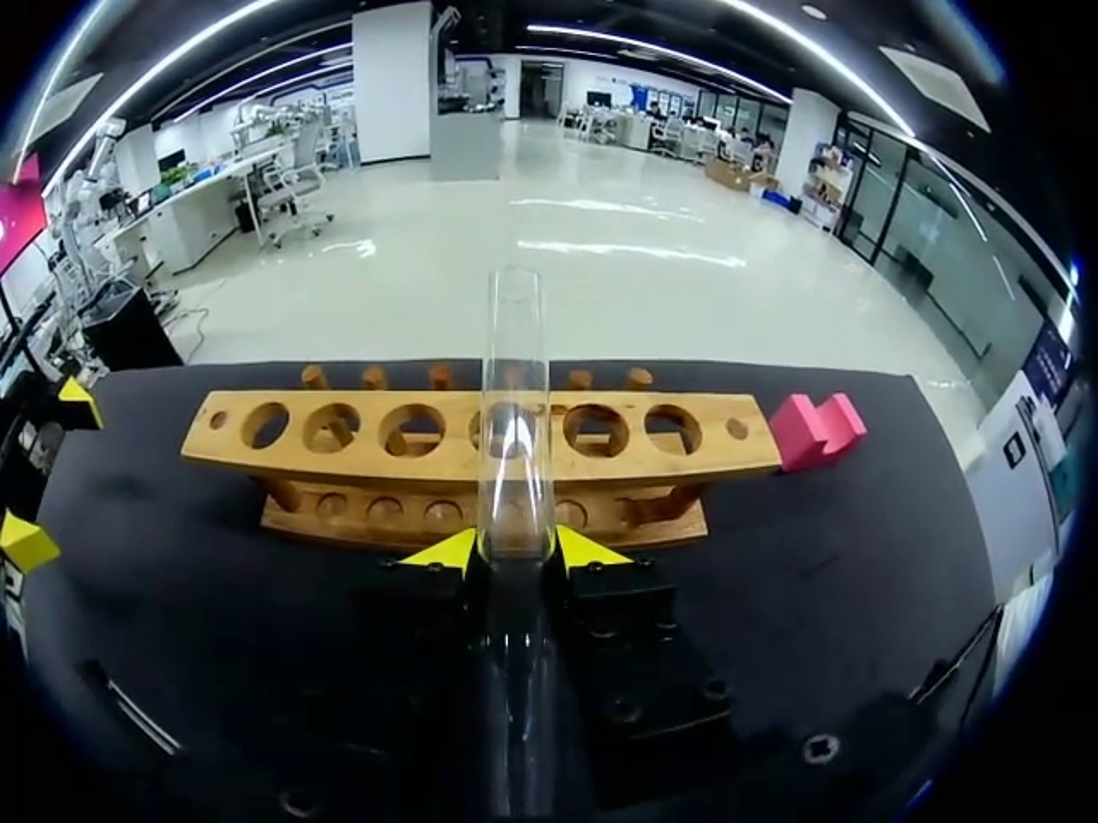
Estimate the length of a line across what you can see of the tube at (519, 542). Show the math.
Actual span ~ 2.2 cm
Edges: (477, 543), (553, 542)
Span in the image = sqrt((553 - 477)**2 + (543 - 542)**2) = 76 px
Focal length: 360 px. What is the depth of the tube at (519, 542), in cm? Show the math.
Depth = focal length * actual span / span in the image = 360 * 2.2 / 76 = 10.4 cm
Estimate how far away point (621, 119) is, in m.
4.577
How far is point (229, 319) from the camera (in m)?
1.517
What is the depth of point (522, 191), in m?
2.895
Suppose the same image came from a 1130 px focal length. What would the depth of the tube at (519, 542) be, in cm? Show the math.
Depth = focal length * actual span / span in the image = 1130 * 2.2 / 76 = 32.7 cm
